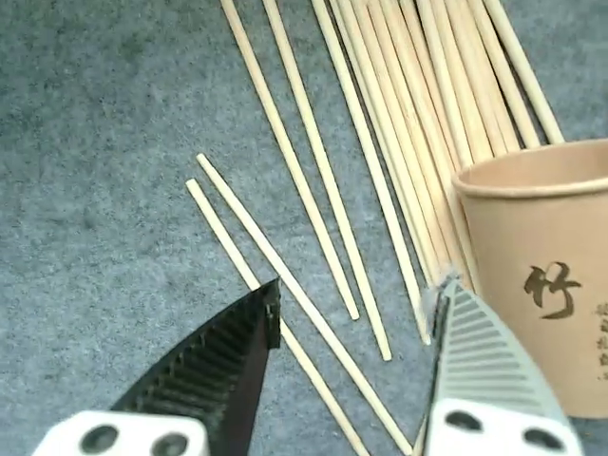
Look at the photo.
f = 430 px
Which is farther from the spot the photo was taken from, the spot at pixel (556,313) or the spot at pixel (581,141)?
The spot at pixel (581,141) sits farther back.
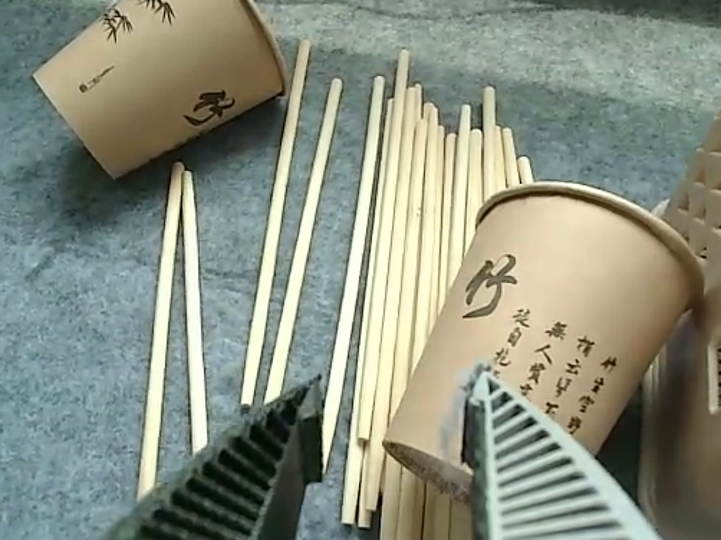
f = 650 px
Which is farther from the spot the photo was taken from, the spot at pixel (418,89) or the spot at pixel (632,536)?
The spot at pixel (418,89) sits farther back.
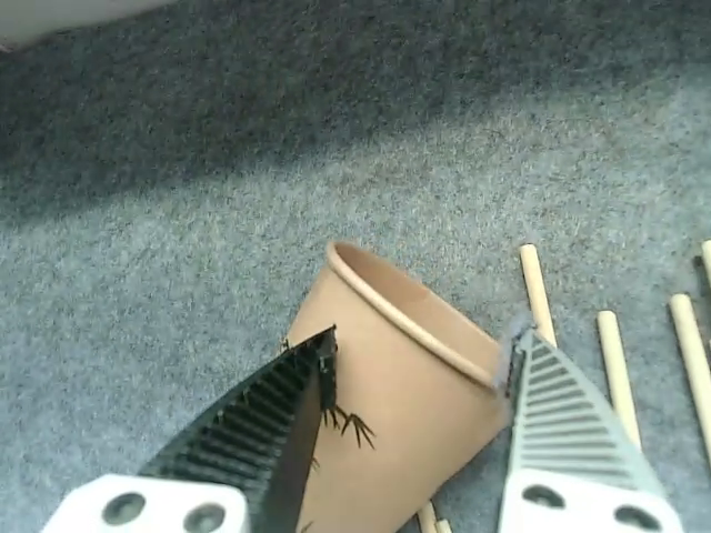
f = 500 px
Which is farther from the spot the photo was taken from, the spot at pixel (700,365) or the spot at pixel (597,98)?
The spot at pixel (597,98) sits farther back.
